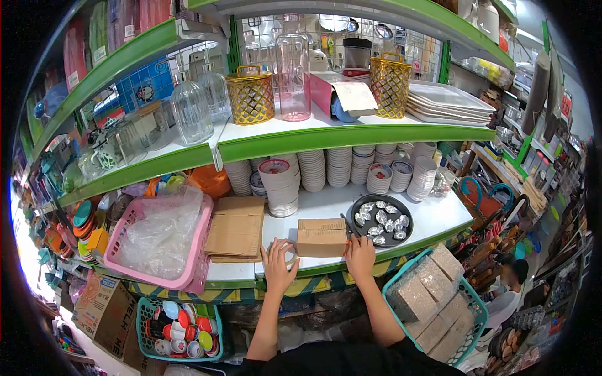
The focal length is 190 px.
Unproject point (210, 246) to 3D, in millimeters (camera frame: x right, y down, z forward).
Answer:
(-269, 169, 476)

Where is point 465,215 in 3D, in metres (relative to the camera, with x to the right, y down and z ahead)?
(0.672, 0.121, 0.588)

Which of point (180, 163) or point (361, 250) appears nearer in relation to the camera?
point (180, 163)

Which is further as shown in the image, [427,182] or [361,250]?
[427,182]

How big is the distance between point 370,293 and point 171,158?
56.2cm

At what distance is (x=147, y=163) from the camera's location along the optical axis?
1.094 feet

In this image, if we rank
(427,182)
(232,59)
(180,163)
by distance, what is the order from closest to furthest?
(180,163), (232,59), (427,182)

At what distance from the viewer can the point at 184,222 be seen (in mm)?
481

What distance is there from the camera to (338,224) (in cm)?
51.5

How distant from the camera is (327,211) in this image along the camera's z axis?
662 millimetres

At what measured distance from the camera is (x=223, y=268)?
492mm

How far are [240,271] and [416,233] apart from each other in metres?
0.57

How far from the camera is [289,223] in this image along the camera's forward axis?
624 mm

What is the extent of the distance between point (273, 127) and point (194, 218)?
34.7cm

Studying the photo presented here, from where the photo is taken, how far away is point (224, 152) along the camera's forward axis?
1.140 feet

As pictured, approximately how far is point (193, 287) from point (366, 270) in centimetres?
46.7

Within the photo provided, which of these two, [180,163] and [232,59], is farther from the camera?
[232,59]

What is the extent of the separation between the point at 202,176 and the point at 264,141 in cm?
47.7

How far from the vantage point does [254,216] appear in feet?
1.81

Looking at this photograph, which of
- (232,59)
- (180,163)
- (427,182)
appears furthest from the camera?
(427,182)

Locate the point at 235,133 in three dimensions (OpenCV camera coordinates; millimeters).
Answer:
(-138, -105, 353)

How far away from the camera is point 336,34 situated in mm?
1754

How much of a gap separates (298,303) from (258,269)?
1.289 ft
